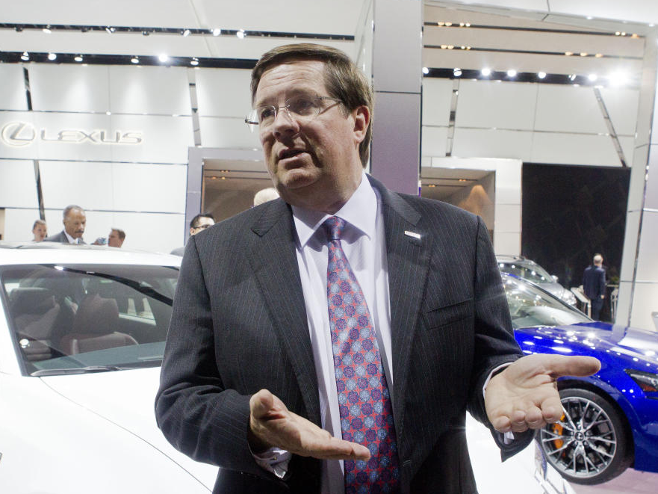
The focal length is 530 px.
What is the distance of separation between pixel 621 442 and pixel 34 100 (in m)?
12.6

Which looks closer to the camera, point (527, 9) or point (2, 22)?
point (527, 9)

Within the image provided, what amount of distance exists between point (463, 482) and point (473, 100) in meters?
12.5

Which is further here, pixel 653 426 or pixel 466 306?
pixel 653 426

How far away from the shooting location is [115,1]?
26.3 ft

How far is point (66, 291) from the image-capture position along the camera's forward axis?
2622 millimetres

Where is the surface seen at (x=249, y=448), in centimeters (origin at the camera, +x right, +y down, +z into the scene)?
(-14, 36, 96)

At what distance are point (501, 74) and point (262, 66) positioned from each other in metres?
12.4

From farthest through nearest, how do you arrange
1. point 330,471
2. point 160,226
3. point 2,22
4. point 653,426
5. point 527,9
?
point 160,226, point 2,22, point 527,9, point 653,426, point 330,471

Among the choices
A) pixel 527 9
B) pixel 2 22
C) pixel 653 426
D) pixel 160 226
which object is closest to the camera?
pixel 653 426

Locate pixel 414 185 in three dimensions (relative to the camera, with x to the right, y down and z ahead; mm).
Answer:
(829, -591, 5126)

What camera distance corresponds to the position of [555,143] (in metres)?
13.1

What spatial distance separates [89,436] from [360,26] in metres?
5.91

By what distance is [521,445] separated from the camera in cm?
106

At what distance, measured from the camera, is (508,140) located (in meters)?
13.1

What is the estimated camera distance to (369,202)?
129cm

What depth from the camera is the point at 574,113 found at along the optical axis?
1287cm

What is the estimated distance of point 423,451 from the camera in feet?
3.51

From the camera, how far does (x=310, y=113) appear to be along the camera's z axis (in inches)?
47.8

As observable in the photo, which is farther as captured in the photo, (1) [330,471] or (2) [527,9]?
(2) [527,9]

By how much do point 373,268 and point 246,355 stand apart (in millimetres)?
345

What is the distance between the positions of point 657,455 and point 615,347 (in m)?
0.72

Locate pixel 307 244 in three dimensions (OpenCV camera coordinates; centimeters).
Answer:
(-5, -1, 123)
